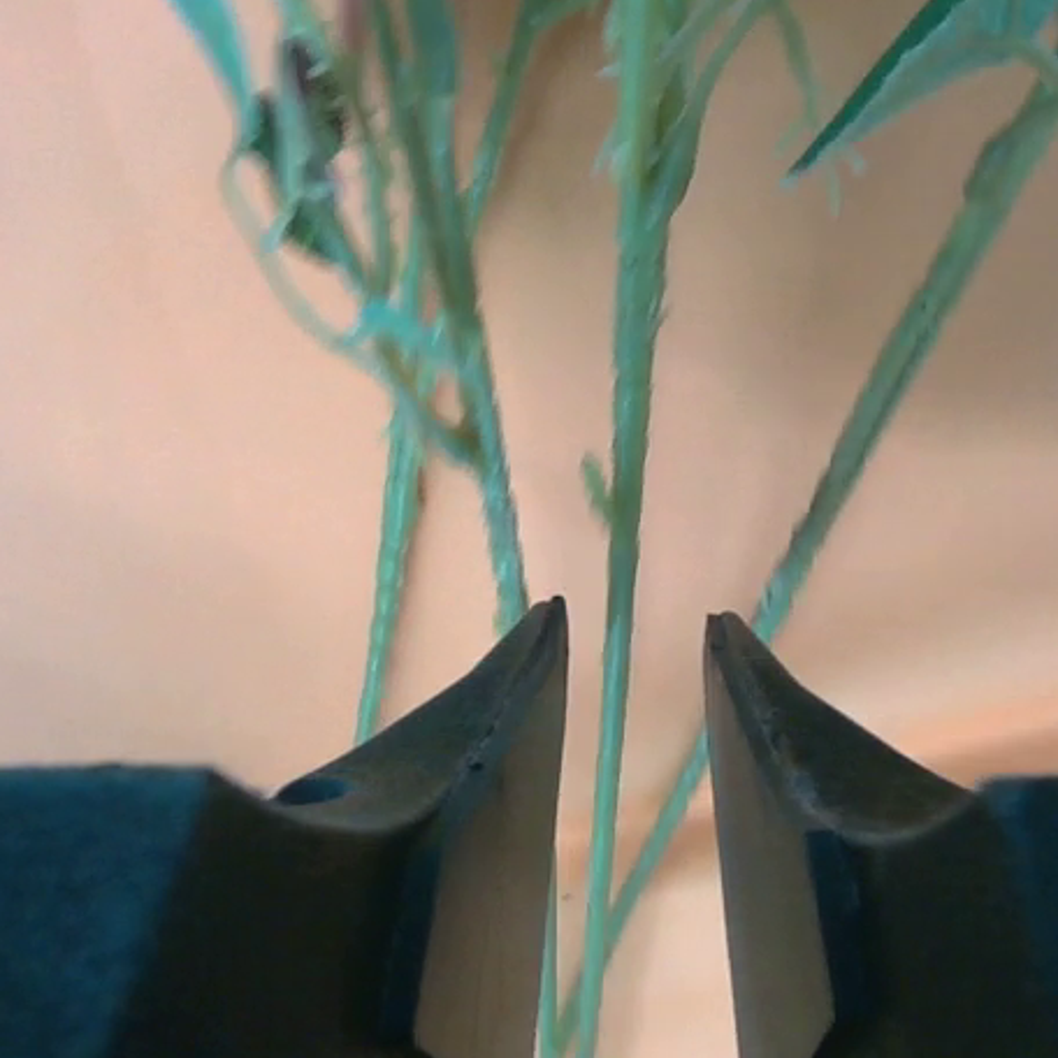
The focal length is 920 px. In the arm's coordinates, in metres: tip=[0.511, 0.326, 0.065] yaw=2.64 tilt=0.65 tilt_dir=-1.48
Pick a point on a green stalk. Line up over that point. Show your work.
Green stalk: at (1008, 158)
Spot straight below the gripper: (715, 544)
Offset right in the picture ≈ 0.046 m
Offset up in the picture ≈ 0.072 m
Picture right, in the arm's axes = (cos(yaw), sin(yaw)) = (cos(2.64), sin(2.64)) = (-0.877, 0.481)
Picture up, in the arm's axes = (-sin(yaw), cos(yaw)) = (-0.481, -0.877)
Move = offset right × picture right + offset up × picture up = 0.046 × (-0.877, 0.481) + 0.072 × (-0.481, -0.877) = (-0.075, -0.041) m
New position = tip + move = (0.511, 0.326) + (-0.075, -0.041) = (0.436, 0.285) m
Distance to move = √((-0.075)² + (-0.041)²) = 0.085 m
Already lined up (within 0.02 m)? 0.085 ≥ 0.02, so no
